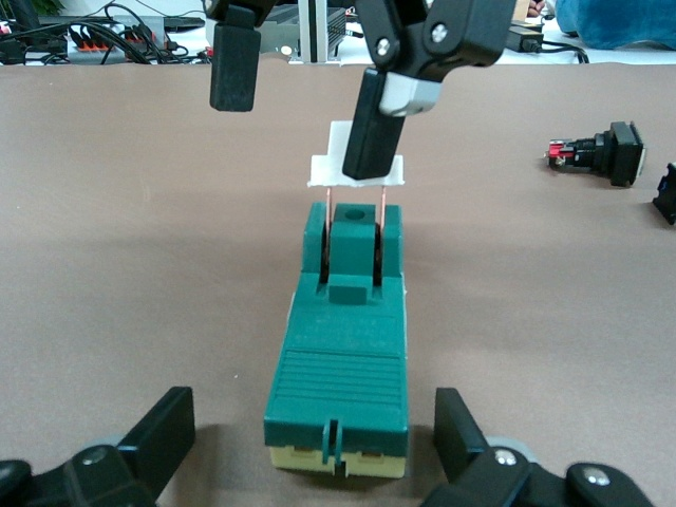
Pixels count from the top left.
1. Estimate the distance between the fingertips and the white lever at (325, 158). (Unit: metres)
I'd put it at 0.107 m.
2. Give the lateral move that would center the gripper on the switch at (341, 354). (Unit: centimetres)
Should be 1.0 cm right.
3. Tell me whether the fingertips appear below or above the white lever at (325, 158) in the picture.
In the picture, the fingertips are below the white lever at (325, 158).
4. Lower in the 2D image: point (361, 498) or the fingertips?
In the 2D image, point (361, 498) appears lower than the fingertips.
